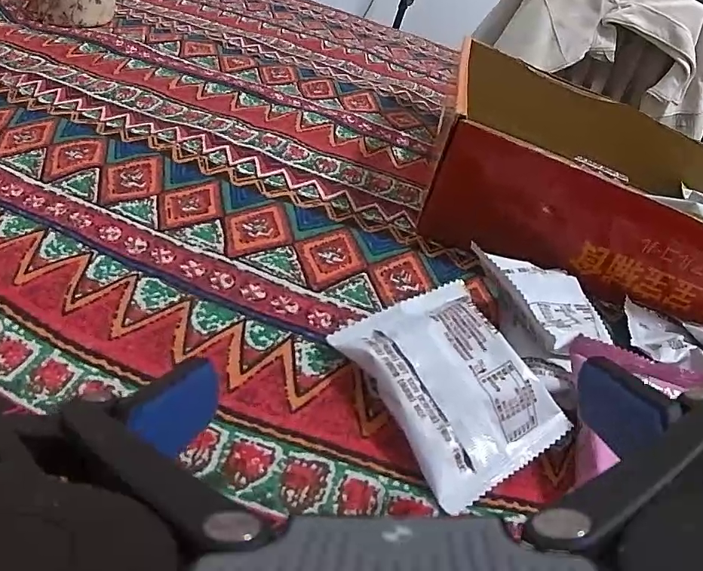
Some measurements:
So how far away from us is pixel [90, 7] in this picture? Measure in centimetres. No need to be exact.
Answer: 41
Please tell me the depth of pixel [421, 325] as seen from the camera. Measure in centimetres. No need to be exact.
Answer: 21
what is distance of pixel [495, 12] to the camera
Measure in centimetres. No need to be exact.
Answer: 116
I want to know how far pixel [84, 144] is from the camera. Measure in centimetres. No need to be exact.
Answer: 28
